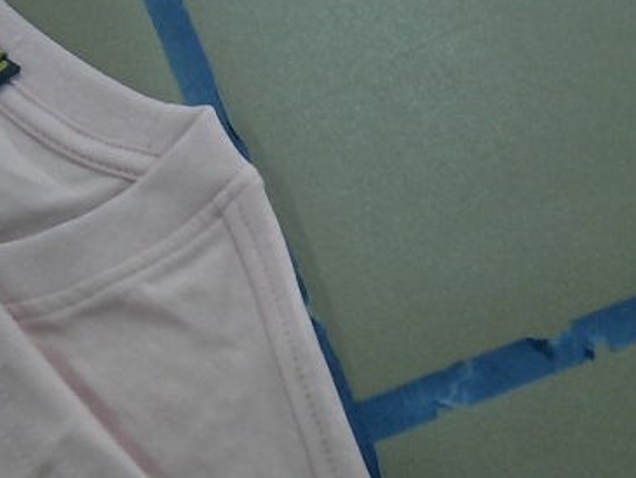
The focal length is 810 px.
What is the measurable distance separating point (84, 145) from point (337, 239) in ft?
0.233

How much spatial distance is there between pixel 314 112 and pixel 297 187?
21 mm

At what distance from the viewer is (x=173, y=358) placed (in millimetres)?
190

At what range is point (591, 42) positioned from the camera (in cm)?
21.8

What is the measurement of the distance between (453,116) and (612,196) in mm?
43

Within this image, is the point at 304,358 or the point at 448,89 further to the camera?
the point at 448,89

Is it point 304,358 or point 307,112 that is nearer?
point 304,358

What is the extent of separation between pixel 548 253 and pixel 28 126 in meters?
0.136

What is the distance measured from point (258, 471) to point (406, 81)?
0.349 ft

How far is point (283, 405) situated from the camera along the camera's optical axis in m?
0.186

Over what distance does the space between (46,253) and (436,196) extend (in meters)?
0.099

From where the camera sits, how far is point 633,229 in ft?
0.659

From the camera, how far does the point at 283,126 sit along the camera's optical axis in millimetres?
211

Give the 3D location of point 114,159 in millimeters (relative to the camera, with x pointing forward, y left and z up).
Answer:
(207, 53, 21)

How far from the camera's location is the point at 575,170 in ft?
0.677

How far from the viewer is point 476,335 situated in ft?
0.630

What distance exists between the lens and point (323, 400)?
0.185m

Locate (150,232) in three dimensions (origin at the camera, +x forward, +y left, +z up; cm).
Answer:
(20.0, 4.2, 0.2)

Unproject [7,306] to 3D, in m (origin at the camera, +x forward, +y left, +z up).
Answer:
(0.195, 0.078, -0.017)

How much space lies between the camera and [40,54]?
0.218 m
